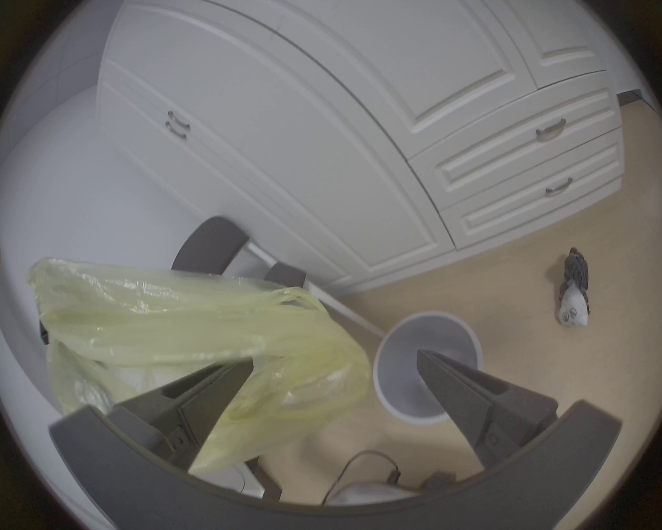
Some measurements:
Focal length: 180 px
Work out how far the spot at <367, 286> is from the camera's viewpoint. I need it in cm. Digits only. Answer: 86.8
Checking: how far is the spot at <369, 113> from the spot at <367, 286>? I need it in cm. Digits only. Answer: 71.4
Please tell me the depth of the spot at <246, 187> as seen from the camera. I need it in cm. Digits only. Answer: 54.5
How far away from the viewer does the spot at <189, 172> sit? I need it in cm. Digits only. Answer: 52.3
With the spot at <239, 133> as zero, what's the depth of the spot at <227, 263>? I need it in cm. Digits only. Answer: 28.2
Distance from camera to the spot at <369, 113>: does it exceed 20 centimeters? Write 1 for yes and 0 for no. Answer: 1
Estimate how far the spot at <246, 187> lies from the spot at <239, 133> in the physical scene. I need it in cm. Digits only. Answer: 18.5
